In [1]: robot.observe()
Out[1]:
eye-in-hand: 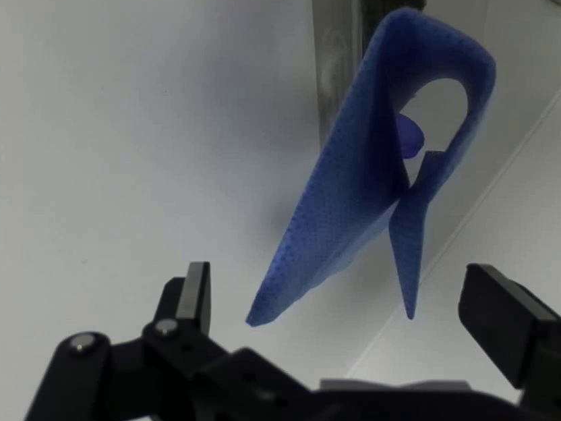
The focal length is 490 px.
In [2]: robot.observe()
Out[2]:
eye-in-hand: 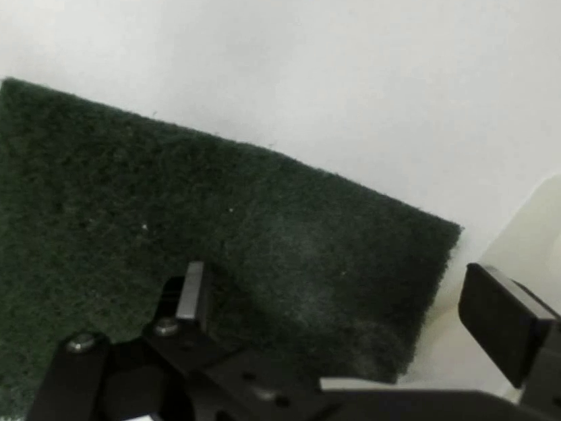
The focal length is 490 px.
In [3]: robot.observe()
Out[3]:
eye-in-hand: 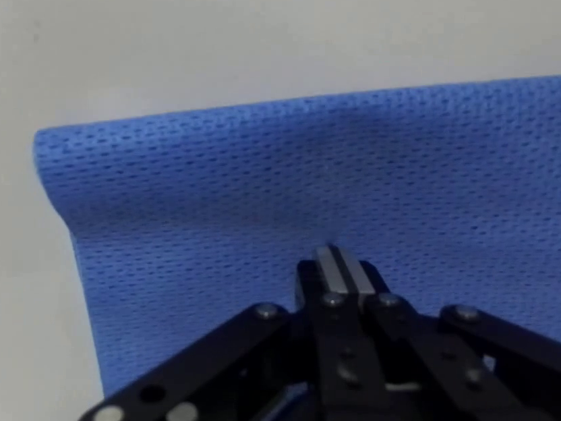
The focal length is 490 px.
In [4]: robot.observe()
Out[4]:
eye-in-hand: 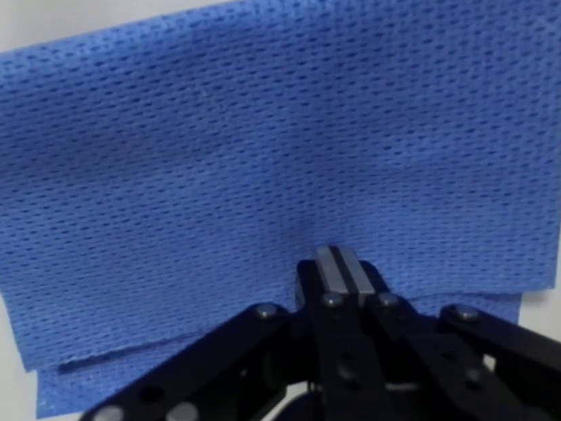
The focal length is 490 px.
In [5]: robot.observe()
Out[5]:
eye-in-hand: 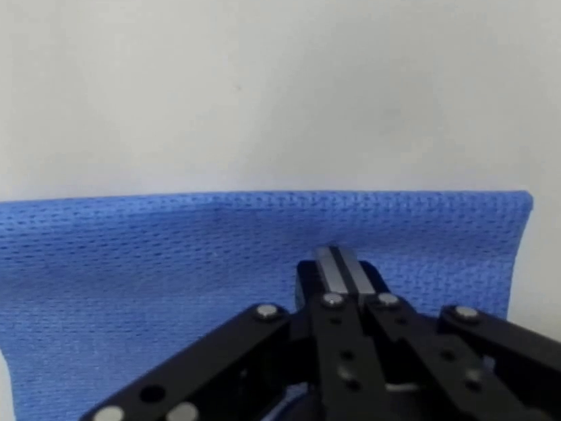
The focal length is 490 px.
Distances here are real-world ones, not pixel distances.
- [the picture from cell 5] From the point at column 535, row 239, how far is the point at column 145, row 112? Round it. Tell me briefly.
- It comes to 6 inches.
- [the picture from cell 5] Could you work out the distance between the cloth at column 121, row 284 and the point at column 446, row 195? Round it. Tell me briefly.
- Looks like 5 inches.
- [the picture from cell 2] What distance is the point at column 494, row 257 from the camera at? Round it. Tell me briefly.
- I'd say 9 inches.
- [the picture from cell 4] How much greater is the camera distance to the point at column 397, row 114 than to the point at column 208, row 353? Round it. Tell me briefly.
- It's 2 inches farther away.
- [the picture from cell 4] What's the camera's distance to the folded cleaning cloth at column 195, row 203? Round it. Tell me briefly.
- About 6 inches from the camera.
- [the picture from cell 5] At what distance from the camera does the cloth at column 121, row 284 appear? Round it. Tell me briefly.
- Approximately 7 inches.
